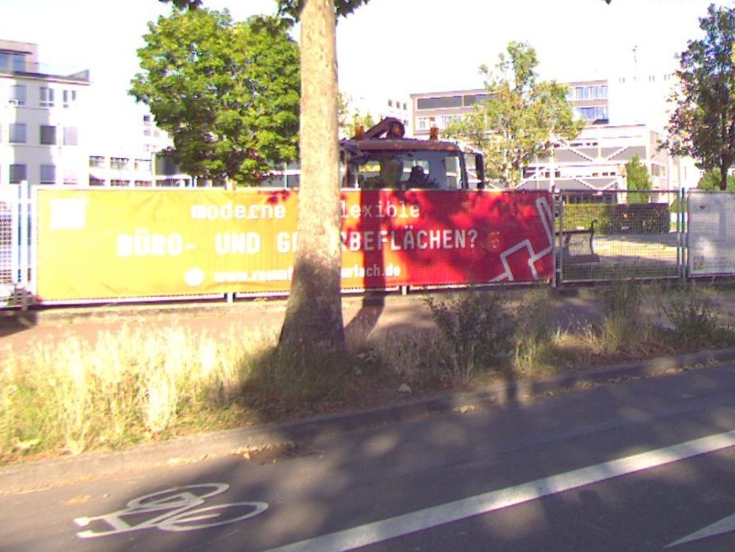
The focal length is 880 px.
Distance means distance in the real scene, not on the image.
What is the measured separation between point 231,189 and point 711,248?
325 inches

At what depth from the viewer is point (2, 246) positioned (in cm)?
1209

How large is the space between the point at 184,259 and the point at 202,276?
1.08 ft

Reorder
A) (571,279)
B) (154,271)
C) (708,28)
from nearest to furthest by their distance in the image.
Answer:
1. (154,271)
2. (571,279)
3. (708,28)

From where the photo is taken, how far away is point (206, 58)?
31.7 m

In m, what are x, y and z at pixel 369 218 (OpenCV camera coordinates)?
(0.04, -0.82, 13.16)

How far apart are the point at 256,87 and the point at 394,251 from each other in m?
25.0

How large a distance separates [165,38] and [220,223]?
833 inches

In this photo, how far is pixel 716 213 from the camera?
14.8m

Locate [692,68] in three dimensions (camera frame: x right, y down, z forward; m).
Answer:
(12.20, -7.49, 31.20)

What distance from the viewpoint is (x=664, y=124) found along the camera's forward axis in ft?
101

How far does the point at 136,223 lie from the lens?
1243cm

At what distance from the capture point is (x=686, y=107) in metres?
30.3

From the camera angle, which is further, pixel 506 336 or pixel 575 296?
pixel 575 296

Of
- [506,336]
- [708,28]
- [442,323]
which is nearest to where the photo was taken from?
[442,323]

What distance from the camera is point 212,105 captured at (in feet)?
107

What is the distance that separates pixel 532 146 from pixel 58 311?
2948 cm

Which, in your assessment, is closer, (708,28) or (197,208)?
(197,208)

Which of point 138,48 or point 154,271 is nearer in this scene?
point 154,271

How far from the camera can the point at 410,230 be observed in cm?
1337

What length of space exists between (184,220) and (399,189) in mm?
3107

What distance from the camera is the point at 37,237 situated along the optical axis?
477 inches

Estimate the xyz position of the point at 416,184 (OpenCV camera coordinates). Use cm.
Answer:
(75, -135, 1335)
